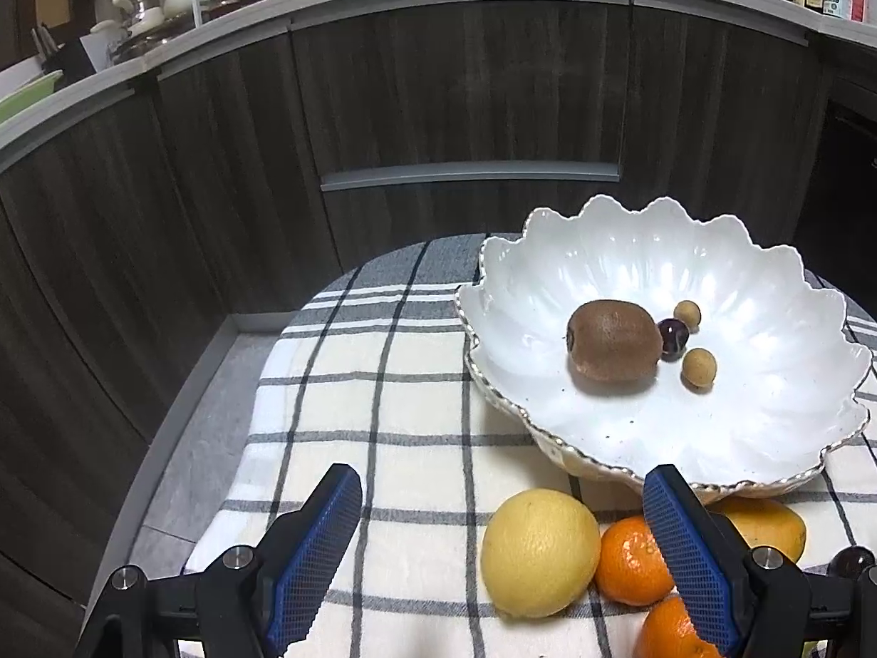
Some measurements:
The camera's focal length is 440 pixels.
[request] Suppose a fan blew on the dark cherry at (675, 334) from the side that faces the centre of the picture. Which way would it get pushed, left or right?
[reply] right
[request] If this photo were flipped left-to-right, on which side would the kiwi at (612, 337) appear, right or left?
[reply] left
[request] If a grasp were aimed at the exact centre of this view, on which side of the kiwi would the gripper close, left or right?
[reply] left
